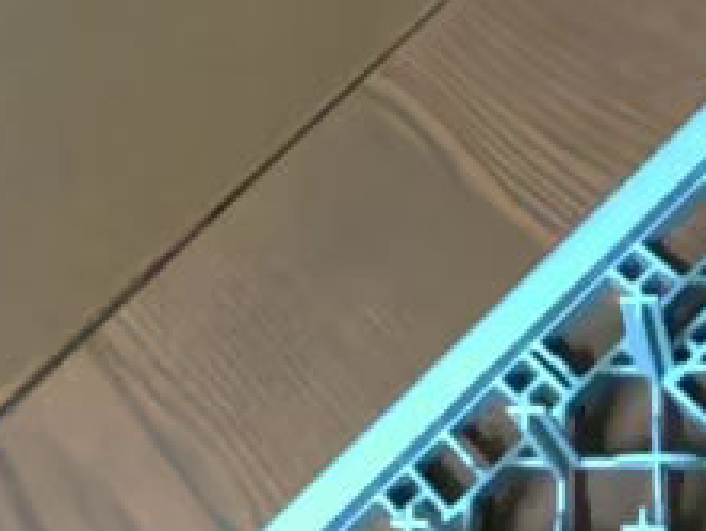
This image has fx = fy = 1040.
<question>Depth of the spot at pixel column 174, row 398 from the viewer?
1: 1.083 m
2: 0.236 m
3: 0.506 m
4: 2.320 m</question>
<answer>3</answer>
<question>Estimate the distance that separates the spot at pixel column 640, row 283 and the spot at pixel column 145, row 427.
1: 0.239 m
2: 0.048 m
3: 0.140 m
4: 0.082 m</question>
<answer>1</answer>
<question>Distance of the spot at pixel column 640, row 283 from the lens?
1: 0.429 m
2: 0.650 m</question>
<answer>1</answer>
